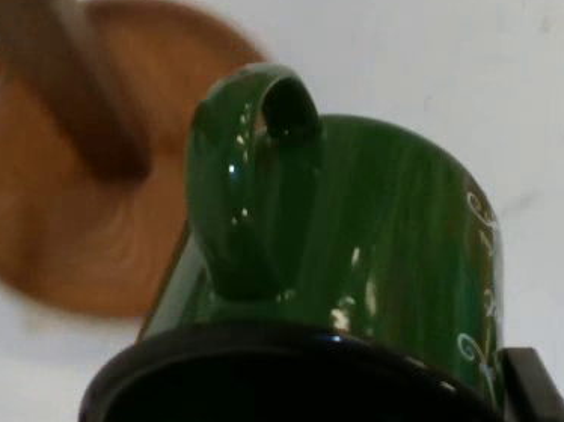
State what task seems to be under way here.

Probably moving a mug near a stand.

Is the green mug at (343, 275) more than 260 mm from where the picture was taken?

no

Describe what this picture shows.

A glossy green mug with a dark rim is seen up close, with a blurry round brown base and upright post behind it on a white surface.

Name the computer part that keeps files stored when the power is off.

The storage drive, such as an SSD.

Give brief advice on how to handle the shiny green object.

Grip it gently; avoid dropping it.

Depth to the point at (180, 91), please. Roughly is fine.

403 mm

